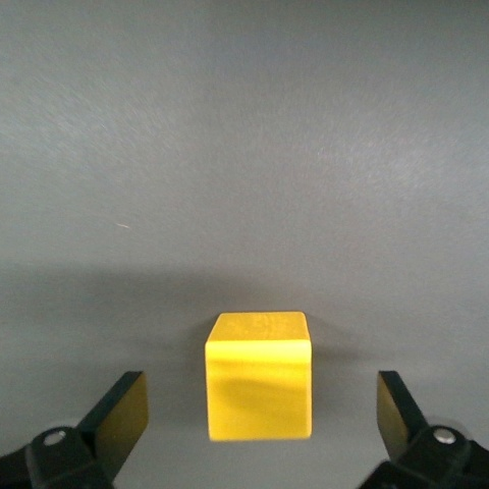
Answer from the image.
1. Please tell me the depth of the block located at <258, 351> as seen from the camera.
176 millimetres.
2. With the gripper opened to 30 millimetres, will the block located at <258, 351> fit between the fingers? Write 1 for yes and 0 for no.
0
3. Next: overall length of the block located at <258, 351>.
66 millimetres.
